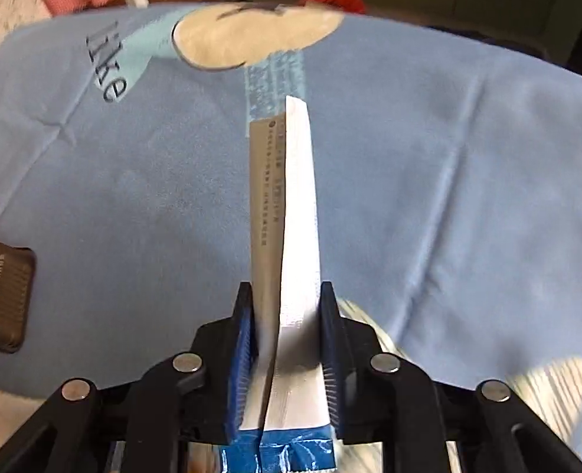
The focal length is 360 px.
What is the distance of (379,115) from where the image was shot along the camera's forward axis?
18.8 centimetres

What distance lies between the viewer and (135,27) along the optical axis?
234 mm

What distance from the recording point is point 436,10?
1123 millimetres

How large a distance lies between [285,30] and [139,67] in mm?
112

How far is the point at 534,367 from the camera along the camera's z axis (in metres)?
0.131

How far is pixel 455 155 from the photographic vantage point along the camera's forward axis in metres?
0.175

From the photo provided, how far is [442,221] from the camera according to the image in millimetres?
164

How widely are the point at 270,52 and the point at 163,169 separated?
9.7 cm

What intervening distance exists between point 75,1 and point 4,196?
0.951 metres

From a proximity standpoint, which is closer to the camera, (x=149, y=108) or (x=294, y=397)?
(x=294, y=397)

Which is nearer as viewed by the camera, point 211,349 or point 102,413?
point 102,413

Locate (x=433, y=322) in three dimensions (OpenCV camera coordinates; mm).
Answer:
(62, 38, 147)

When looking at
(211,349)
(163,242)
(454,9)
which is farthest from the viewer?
(454,9)

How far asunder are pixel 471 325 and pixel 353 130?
0.117 m

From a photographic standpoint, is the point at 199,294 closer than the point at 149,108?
Yes

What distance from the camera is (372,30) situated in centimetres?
19.5

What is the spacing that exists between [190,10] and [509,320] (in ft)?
0.962

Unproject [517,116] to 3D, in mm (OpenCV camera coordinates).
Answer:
(130, -65, 169)

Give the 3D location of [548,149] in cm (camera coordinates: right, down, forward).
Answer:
(14.5, -4.5, 16.2)

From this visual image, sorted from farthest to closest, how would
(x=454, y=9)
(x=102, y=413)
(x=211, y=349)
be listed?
1. (x=454, y=9)
2. (x=211, y=349)
3. (x=102, y=413)

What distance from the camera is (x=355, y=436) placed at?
6.7 centimetres

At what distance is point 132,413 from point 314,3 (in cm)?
134.9

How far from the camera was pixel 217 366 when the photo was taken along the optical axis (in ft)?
0.257
